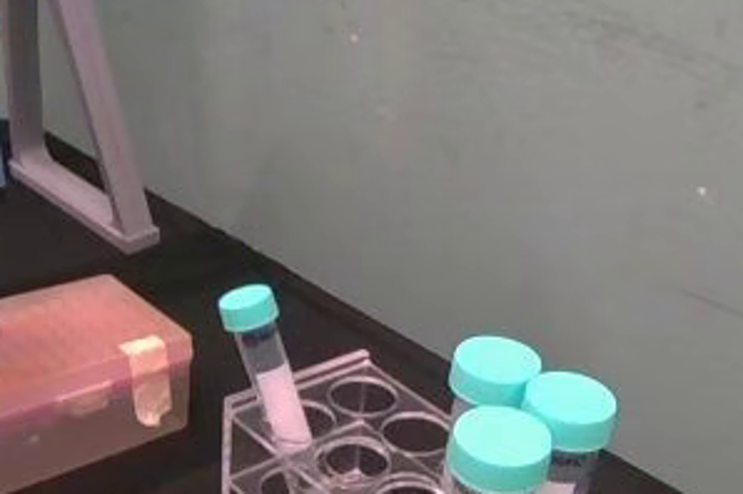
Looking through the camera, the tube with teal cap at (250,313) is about 377 mm away.
